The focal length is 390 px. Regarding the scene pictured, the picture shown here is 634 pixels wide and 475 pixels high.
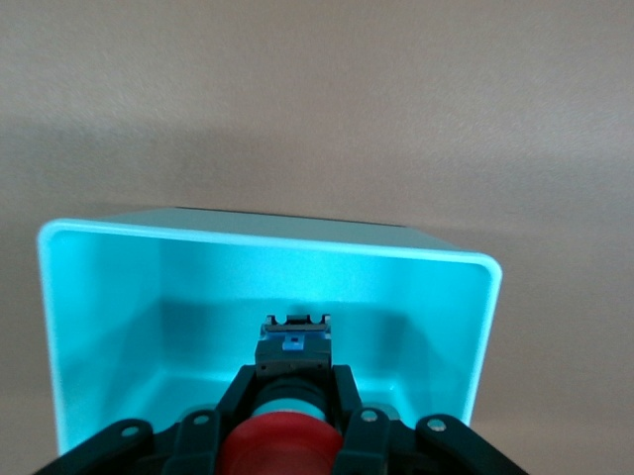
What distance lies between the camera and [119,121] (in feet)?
0.56

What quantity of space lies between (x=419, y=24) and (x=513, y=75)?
48mm

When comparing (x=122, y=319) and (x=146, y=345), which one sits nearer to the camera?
(x=122, y=319)

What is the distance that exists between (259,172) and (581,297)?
175 mm

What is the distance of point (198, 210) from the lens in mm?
179

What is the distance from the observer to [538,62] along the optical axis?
168mm

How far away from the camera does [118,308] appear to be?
15.3 cm

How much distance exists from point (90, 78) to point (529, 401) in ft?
0.90

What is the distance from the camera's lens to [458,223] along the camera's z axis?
0.18m

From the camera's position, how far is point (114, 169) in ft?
0.58

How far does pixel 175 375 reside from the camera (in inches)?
7.90

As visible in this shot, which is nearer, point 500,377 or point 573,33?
point 573,33

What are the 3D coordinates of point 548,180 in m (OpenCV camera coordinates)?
(0.108, -0.029, 0.181)

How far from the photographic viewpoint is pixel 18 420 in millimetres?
209

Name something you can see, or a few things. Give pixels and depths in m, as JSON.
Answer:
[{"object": "red button", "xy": [278, 446], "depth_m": 0.101}, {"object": "cyan box", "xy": [99, 306], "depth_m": 0.140}]

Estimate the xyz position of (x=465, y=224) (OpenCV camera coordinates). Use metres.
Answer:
(0.070, -0.009, 0.185)

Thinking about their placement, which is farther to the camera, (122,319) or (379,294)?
(379,294)

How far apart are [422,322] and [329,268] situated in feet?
0.17
